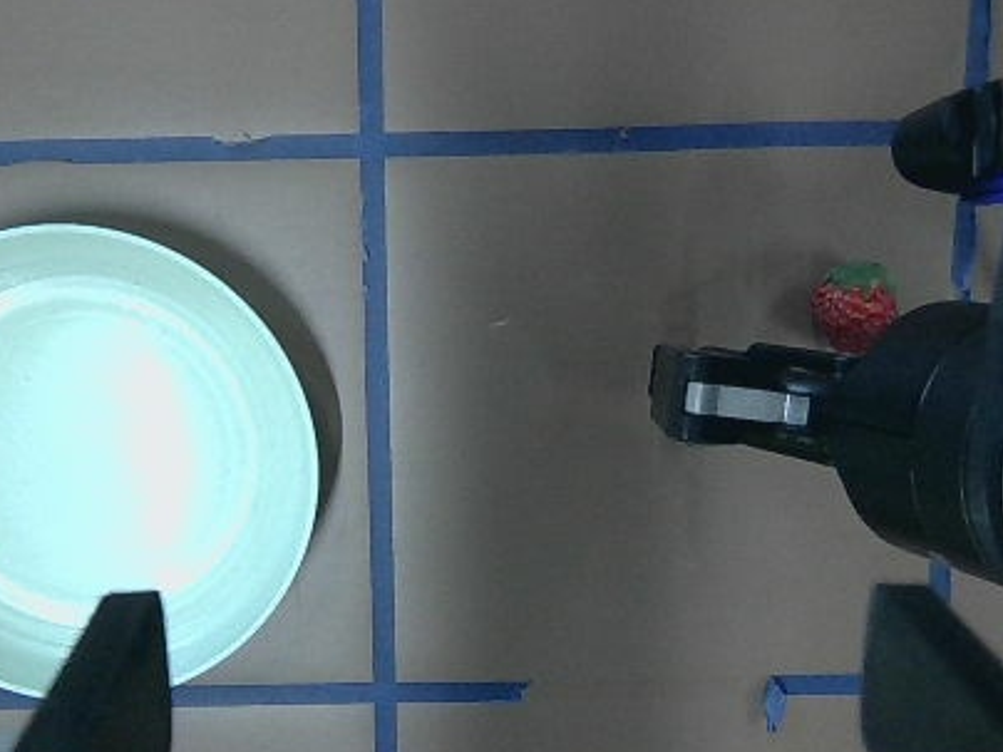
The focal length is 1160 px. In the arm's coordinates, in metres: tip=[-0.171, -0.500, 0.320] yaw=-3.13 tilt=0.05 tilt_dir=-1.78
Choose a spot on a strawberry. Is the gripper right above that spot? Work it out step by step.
Strawberry: pixel (852, 301)
Where the gripper would land: (468, 310)
Gap right in the picture ≈ 0.146 m
Gap up in the picture ≈ 0.004 m
Picture right, in the arm's axes = (cos(yaw), sin(yaw)) = (cos(-3.13), sin(-3.13)) = (-1.000, -0.012)
Picture up, in the arm's axes = (-sin(yaw), cos(yaw)) = (0.012, -1.000)
Move = gap right × picture right + gap up × picture up = 0.146 × (-1.000, -0.012) + 0.004 × (0.012, -1.000) = (-0.146, -0.006) m
Goal = tip + move = (-0.171, -0.500) + (-0.146, -0.006) = (-0.317, -0.506) m
Length of the move = √((-0.146)² + (-0.006)²) = 0.146 m
Lined up (within 0.02 m)? 0.146 ≥ 0.02, so no
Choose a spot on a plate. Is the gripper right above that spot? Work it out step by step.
Plate: pixel (70, 420)
Where the gripper would land: (468, 310)
Gap right in the picture ≈ -0.164 m
Gap up in the picture ≈ -0.042 m
Picture right, in the arm's axes = (cos(yaw), sin(yaw)) = (cos(-3.13), sin(-3.13)) = (-1.000, -0.012)
Picture up, in the arm's axes = (-sin(yaw), cos(yaw)) = (0.012, -1.000)
Move = gap right × picture right + gap up × picture up = -0.164 × (-1.000, -0.012) + (-0.042) × (0.012, -1.000) = (0.163, 0.044) m
Goal = tip + move = (-0.171, -0.500) + (0.163, 0.044) = (-0.008, -0.456) m
Length of the move = √(0.163² + 0.044²) = 0.169 m
Lined up (within 0.02 m)? 0.169 ≥ 0.02, so no
